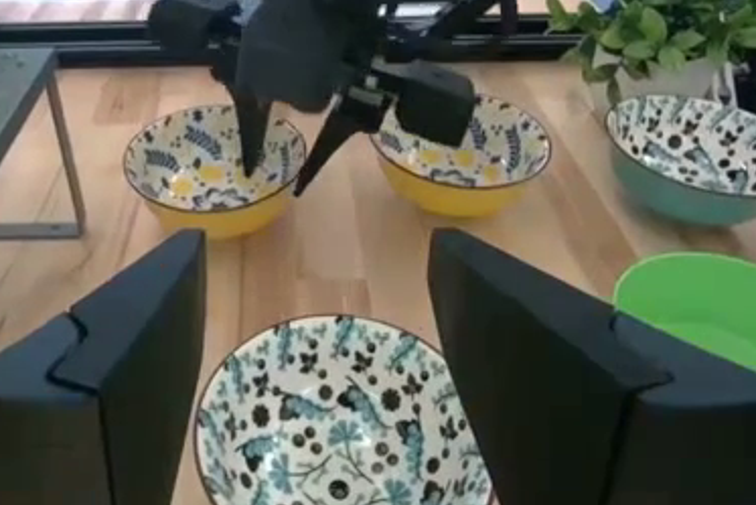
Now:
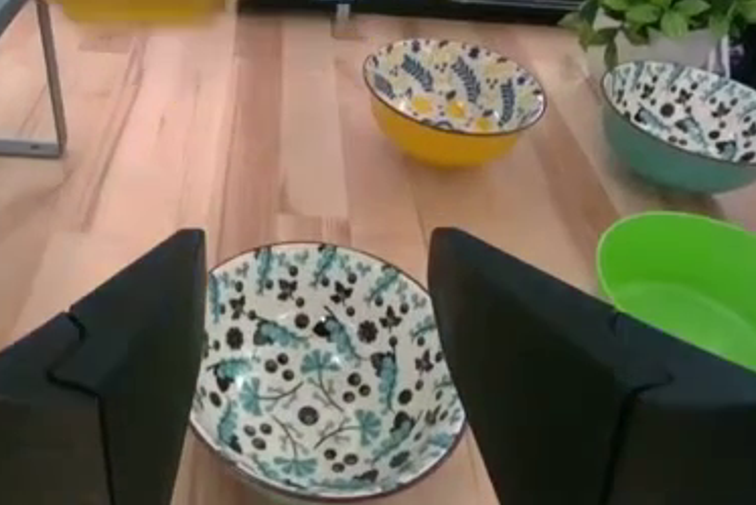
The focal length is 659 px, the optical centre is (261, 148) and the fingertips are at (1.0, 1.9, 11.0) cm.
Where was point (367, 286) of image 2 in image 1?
[387, 355]
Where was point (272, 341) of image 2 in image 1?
[298, 415]
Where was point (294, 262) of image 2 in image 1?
[314, 335]
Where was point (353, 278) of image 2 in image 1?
[372, 348]
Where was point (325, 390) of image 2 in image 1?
[353, 462]
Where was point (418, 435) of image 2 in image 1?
out of view
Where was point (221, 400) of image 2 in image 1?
[252, 481]
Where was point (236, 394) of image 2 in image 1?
[266, 473]
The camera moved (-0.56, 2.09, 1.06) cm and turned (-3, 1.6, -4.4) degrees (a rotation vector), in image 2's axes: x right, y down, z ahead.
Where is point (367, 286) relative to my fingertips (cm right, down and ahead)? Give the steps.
Match in image 1: (387, 355)
Lens distortion: small
With the camera's turn undone = (387, 355) rotated by (3, -1.6, 4.4) degrees = (352, 325)
Disparity in y = 325 - 286 = 39 px
Pixels from centre = 325 - 148 = 177 px
Depth = (focal length · move down - pixels from centre · move ahead) / disparity = (659 · 2.09 - 177 · 1.06) / 39 = (1377.31 - 187.62) / 39 = 1189.69 / 39 = 30.5 cm
Right of the camera = (x - centre x) · depth / focal length = (367 - 261) · 30.5 / 659 = 4.9 cm
Down from the camera = (y - centre y) · depth / focal length = (286 - 148) · 30.5 / 659 = 6.4 cm
Offset = (right, down, depth) - fingertips = (4.9, 6.4, 30.5) - (1.0, 1.9, 11.0) = (3.9, 4.5, 19.5) cm
Between the fingers? no
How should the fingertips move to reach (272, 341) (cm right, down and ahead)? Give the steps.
Match in image 1: (298, 415)
Lens distortion: small
With the camera's turn undone = (298, 415) rotated by (3, -1.6, 4.4) degrees = (260, 377)
Disparity in y = 377 - 341 = 36 px
Pixels from centre = 377 - 148 = 229 px
Depth = (focal length · move down - pixels from centre · move ahead) / disparity = (659 · 2.09 - 229 · 1.06) / 36 = (1377.31 - 242.74) / 36 = 1134.57 / 36 = 31.5 cm
Right of the camera = (x - centre x) · depth / focal length = (272 - 261) · 31.5 / 659 = 0.5 cm
Down from the camera = (y - centre y) · depth / focal length = (341 - 148) · 31.5 / 659 = 9.2 cm
Offset = (right, down, depth) - fingertips = (0.5, 9.2, 31.5) - (1.0, 1.9, 11.0) = (-0.5, 7.3, 20.5) cm
Between the fingers? no
